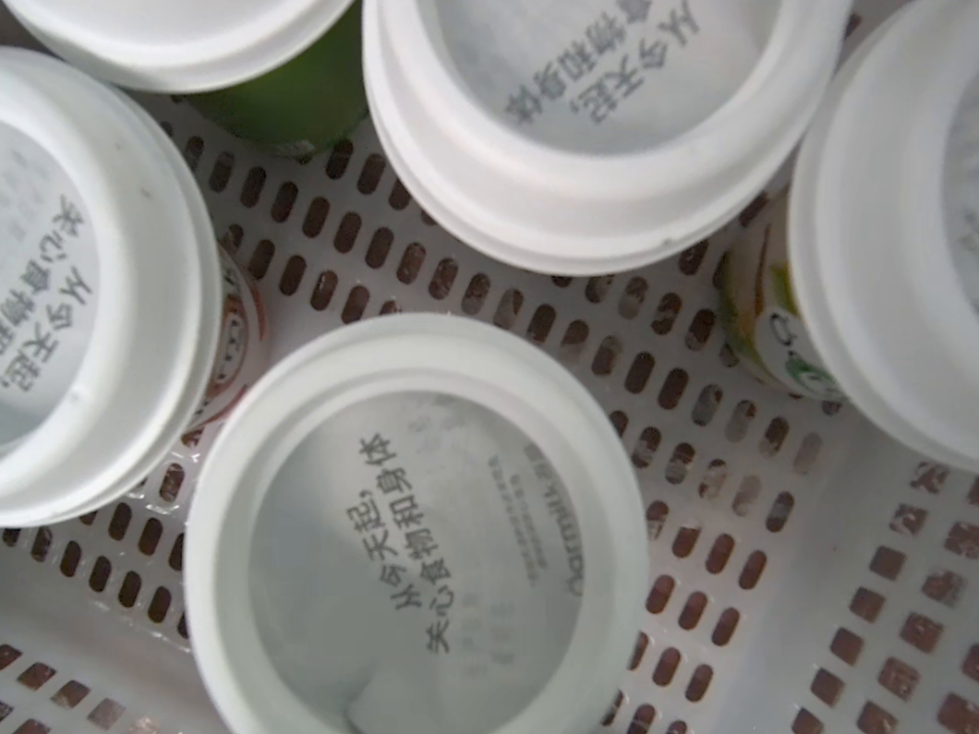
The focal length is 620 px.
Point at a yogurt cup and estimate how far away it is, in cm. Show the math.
Pixel: (416, 550)
Opposite edges: (190, 512), (639, 621)
Apparent span = √((639 - 190)² + (621 - 512)²) = 462 px
Real span ≈ 6.6 cm
Distance from the camera = focal length × real span / apparent span = 620 × 6.6 / 462 = 8.9 cm
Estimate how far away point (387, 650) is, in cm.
9.6
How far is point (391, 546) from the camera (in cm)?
9.7
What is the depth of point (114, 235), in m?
0.091
